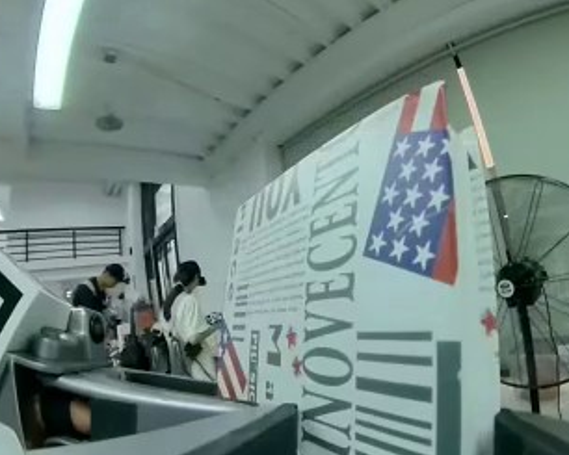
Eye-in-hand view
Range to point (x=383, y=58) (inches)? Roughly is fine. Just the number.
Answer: 66
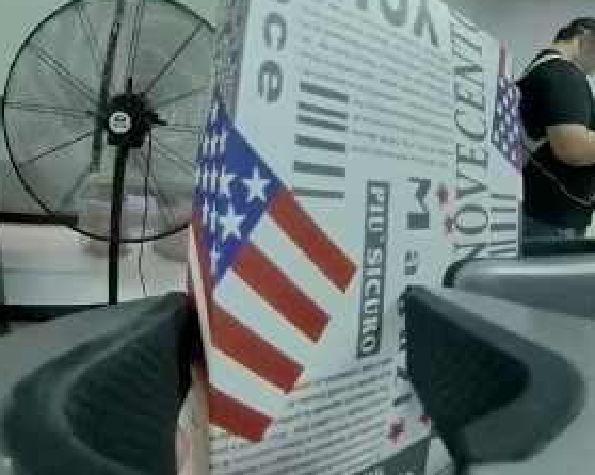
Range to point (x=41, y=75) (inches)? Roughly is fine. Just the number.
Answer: 27
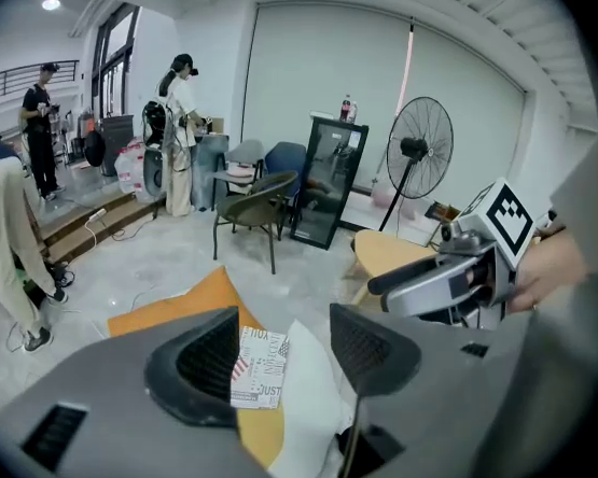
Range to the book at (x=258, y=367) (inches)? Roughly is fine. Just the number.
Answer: 16
